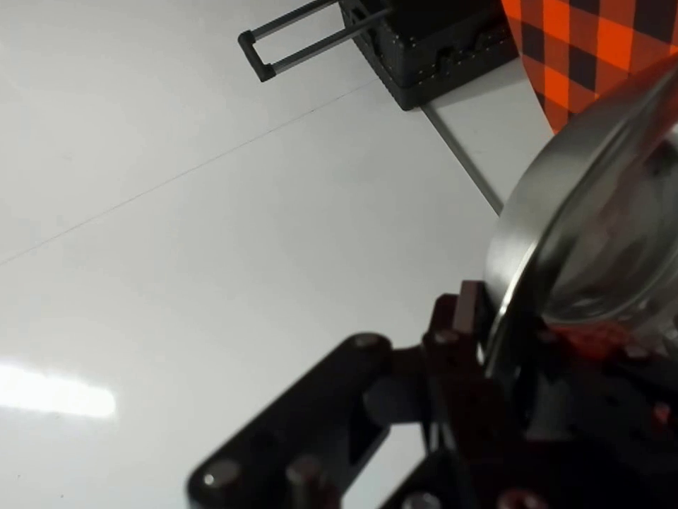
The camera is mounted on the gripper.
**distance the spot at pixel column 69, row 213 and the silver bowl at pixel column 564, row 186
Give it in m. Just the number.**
1.68

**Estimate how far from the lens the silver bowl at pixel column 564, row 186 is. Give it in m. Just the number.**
0.12

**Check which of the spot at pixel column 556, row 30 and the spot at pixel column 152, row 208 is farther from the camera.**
spot at pixel column 152, row 208

